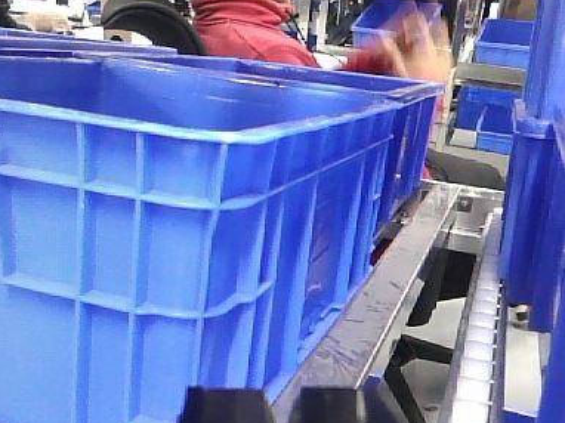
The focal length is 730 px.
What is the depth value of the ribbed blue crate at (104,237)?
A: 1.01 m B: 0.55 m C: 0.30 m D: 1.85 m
C
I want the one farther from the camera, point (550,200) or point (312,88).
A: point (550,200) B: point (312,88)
B
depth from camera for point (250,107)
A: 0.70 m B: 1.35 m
A
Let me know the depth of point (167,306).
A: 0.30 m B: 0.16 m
A
